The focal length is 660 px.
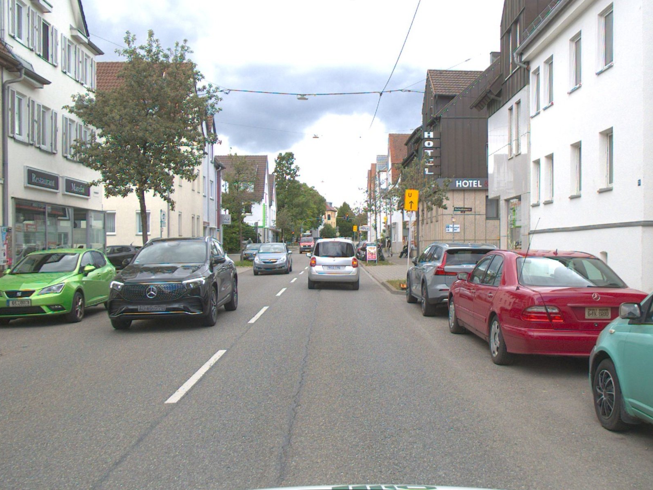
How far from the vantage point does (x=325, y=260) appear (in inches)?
799

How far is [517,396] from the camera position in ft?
21.5

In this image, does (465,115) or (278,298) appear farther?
(465,115)

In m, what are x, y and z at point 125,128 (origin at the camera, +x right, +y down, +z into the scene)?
(-5.94, -3.28, 19.70)

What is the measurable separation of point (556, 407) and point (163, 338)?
673cm

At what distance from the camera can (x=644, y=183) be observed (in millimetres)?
13578

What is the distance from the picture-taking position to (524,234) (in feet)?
72.0

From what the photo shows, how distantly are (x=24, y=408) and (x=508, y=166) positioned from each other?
2051 centimetres

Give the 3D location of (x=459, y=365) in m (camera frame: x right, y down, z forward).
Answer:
(1.72, 1.48, 8.47)

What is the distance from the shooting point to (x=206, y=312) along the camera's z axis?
39.7 feet

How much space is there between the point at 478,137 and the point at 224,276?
2827cm

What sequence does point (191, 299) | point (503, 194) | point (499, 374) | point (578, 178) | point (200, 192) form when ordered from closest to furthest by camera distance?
point (499, 374), point (191, 299), point (578, 178), point (503, 194), point (200, 192)

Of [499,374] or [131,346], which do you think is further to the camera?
[131,346]

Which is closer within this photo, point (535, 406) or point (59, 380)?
point (535, 406)

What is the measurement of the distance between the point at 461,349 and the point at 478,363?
1.01 meters

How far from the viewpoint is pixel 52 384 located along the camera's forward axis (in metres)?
7.56

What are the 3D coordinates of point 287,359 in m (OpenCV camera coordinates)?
(-0.52, 1.44, 8.71)

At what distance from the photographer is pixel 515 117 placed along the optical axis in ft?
75.2

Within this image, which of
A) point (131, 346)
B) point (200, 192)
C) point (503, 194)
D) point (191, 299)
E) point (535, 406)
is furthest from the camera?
point (200, 192)

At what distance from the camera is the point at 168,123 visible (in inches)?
856

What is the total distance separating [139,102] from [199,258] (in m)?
9.26

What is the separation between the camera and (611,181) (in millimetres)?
15763

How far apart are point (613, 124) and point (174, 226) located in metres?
28.2
